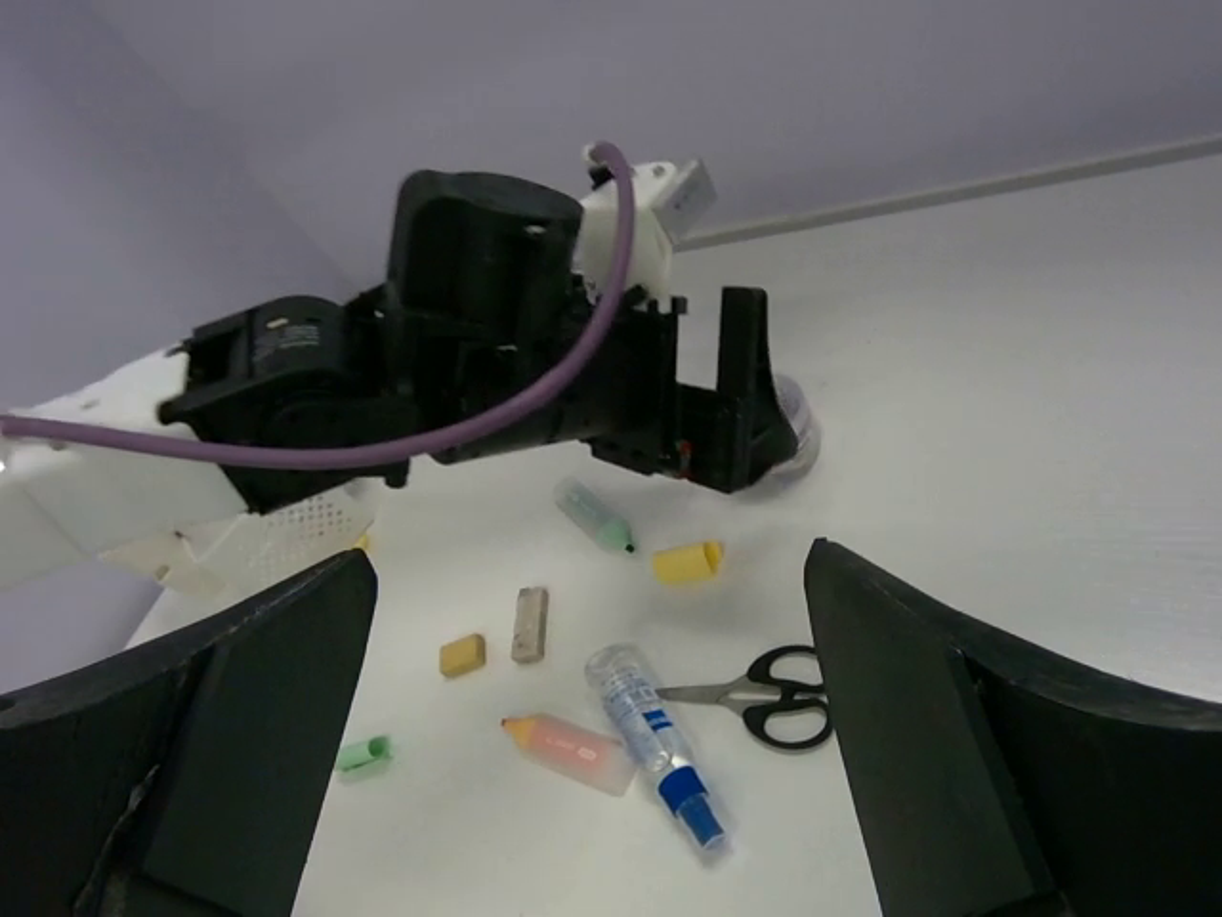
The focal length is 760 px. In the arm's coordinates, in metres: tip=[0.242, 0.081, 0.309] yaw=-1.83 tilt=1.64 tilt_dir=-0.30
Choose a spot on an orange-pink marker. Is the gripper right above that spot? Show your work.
Orange-pink marker: pixel (554, 744)
Spot straight below the gripper: (907, 912)
Offset right in the image: about -0.179 m
Offset up in the image: about 0.110 m
Image right, in the arm's axes = (cos(yaw), sin(yaw)) = (cos(-1.83), sin(-1.83)) = (-0.256, -0.967)
Image up, in the arm's axes = (-sin(yaw), cos(yaw)) = (0.967, -0.256)
Move = offset right * image right + offset up * image up = -0.179 * (-0.256, -0.967) + 0.110 * (0.967, -0.256) = (0.152, 0.145) m
Target = tip + move = (0.242, 0.081) + (0.152, 0.145) = (0.394, 0.226) m
Distance to move = sqrt(0.152^2 + 0.145^2) = 0.210 m
Lined up (within 0.02 m)? 0.210 >= 0.02, so no
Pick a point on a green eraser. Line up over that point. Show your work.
Green eraser: pixel (363, 753)
Spot straight below the gripper: (907, 912)
Offset right in the image: about -0.331 m
Offset up in the image: about 0.132 m
Image right, in the arm's axes = (cos(yaw), sin(yaw)) = (cos(-1.83), sin(-1.83)) = (-0.256, -0.967)
Image up, in the arm's axes = (-sin(yaw), cos(yaw)) = (0.967, -0.256)
Move = offset right * image right + offset up * image up = -0.331 * (-0.256, -0.967) + 0.132 * (0.967, -0.256) = (0.212, 0.286) m
Target = tip + move = (0.242, 0.081) + (0.212, 0.286) = (0.454, 0.367) m
Distance to move = sqrt(0.212^2 + 0.286^2) = 0.356 m
Lined up already (within 0.02 m)? 0.356 >= 0.02, so no
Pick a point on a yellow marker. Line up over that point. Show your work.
Yellow marker: pixel (694, 562)
Spot straight below the gripper: (907, 912)
Offset right in the image: about -0.075 m
Offset up in the image: about 0.204 m
Image right, in the arm's axes = (cos(yaw), sin(yaw)) = (cos(-1.83), sin(-1.83)) = (-0.256, -0.967)
Image up, in the arm's axes = (-sin(yaw), cos(yaw)) = (0.967, -0.256)
Move = offset right * image right + offset up * image up = -0.075 * (-0.256, -0.967) + 0.204 * (0.967, -0.256) = (0.216, 0.020) m
Target = tip + move = (0.242, 0.081) + (0.216, 0.020) = (0.458, 0.101) m
Distance to move = sqrt(0.216^2 + 0.020^2) = 0.217 m
Lined up already (within 0.02 m)? 0.217 >= 0.02, so no
